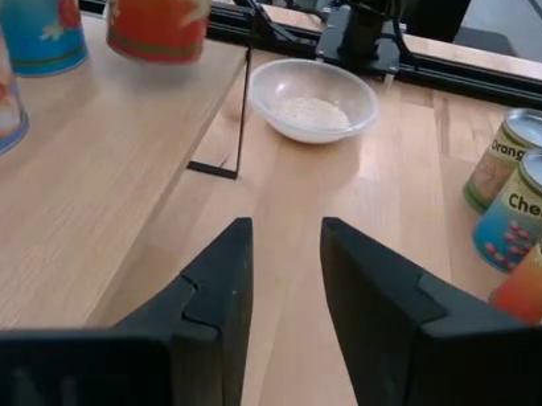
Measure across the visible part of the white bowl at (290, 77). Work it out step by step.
Physical size ≈ 15.2 cm
Edges: (250, 94), (378, 110)
Size in pixels = sqrt((378 - 250)^2 + (110 - 94)^2) = 129 px
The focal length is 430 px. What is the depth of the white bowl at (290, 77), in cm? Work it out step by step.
Depth = focal length * physical size / size in pixels = 430 * 15.2 / 129 = 50.7 cm
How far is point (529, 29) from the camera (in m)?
3.449
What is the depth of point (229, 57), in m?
0.343
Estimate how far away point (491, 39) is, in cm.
321.4
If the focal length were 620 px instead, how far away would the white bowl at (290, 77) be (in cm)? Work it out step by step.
Depth = focal length * physical size / size in pixels = 620 * 15.2 / 129 = 73.1 cm
